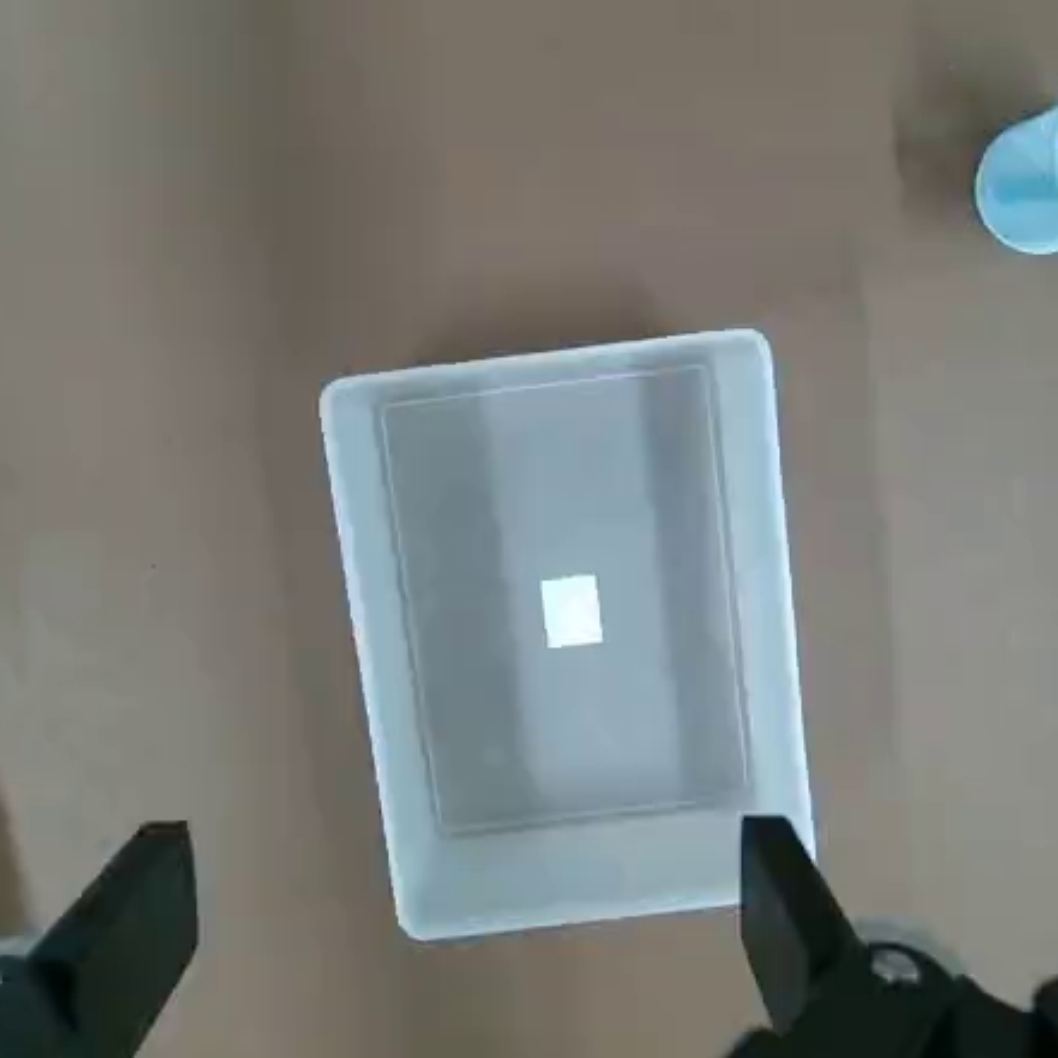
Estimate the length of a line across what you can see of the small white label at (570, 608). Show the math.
Actual size ≈ 4.4 cm
Endpoints: (568, 576), (574, 643)
Size in pixels = √((574 - 568)² + (643 - 576)²) = 67 px
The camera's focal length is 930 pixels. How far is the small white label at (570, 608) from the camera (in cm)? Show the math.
Depth = focal length × actual size / size in pixels = 930 × 4.4 / 67 = 61.1 cm
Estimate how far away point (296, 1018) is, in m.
0.641
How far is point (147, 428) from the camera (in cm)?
59.3
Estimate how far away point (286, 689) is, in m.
0.613
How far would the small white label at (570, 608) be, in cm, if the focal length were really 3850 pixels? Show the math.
Depth = focal length × actual size / size in pixels = 3850 × 4.4 / 67 = 252.8 cm
